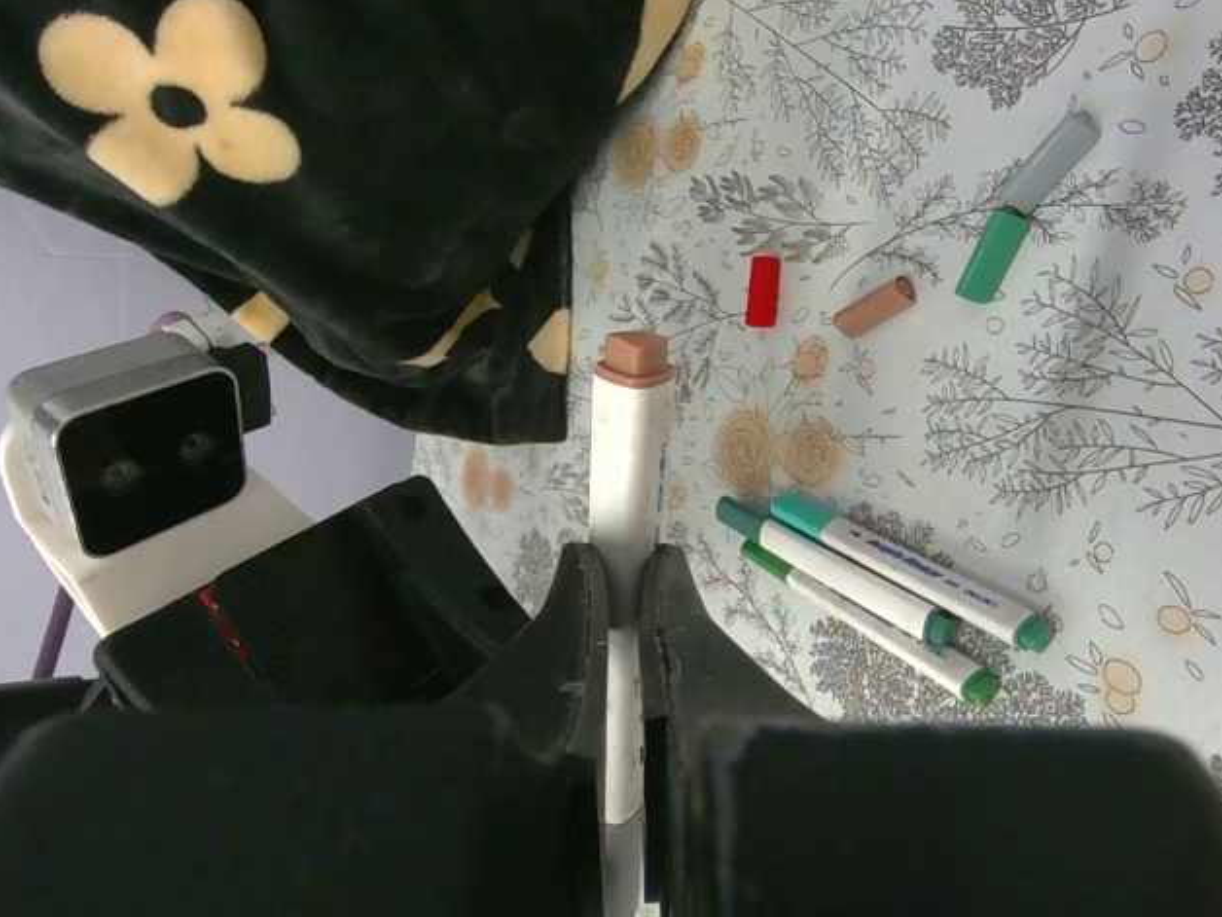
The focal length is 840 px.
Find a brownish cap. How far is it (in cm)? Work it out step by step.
Location: (874, 306)
Opposite edges: (839, 330), (912, 285)
Size in the image = sqrt((912 - 839)^2 + (330 - 285)^2) = 86 px
Physical size: about 3.1 cm
Distance = focal length * physical size / size in the image = 840 * 3.1 / 86 = 30.3 cm
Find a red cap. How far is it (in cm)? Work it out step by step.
Location: (763, 291)
Opposite edges: (760, 328), (766, 256)
Size in the image = sqrt((766 - 760)^2 + (328 - 256)^2) = 72 px
Physical size: about 3.1 cm
Distance = focal length * physical size / size in the image = 840 * 3.1 / 72 = 36.2 cm
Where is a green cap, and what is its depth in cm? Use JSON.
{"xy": [985, 259], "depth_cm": 27.8}
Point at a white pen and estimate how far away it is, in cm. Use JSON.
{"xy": [631, 462], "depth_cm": 13.4}
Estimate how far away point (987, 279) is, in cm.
28.0
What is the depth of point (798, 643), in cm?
35.8
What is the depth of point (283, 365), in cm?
67.2
